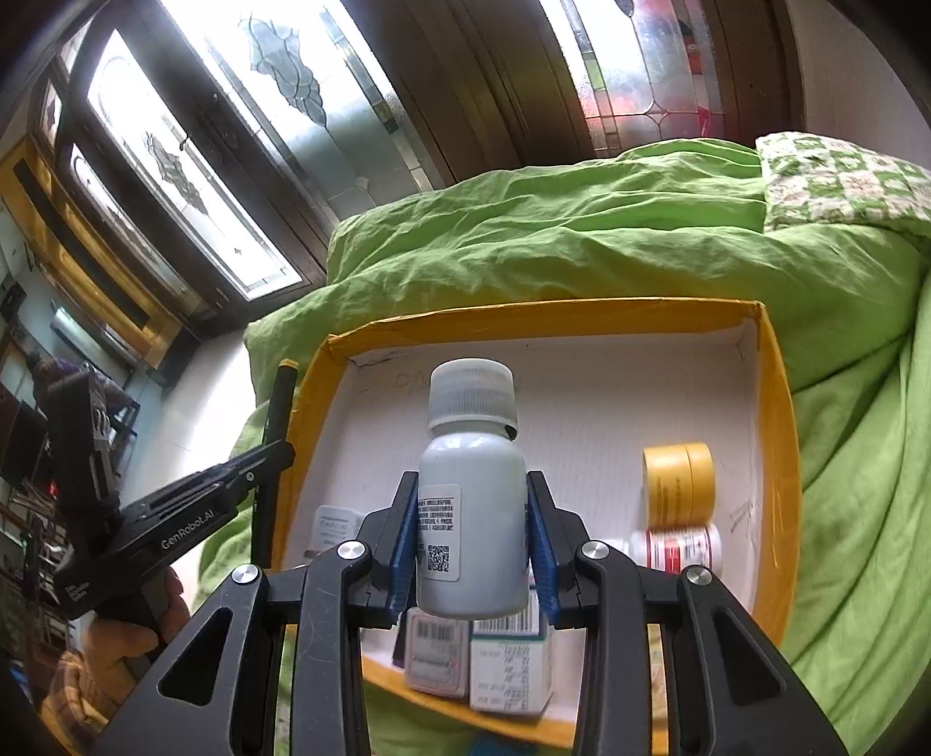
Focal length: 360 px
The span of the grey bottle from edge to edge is 1.2 inches.
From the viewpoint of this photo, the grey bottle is 3.5 inches away.
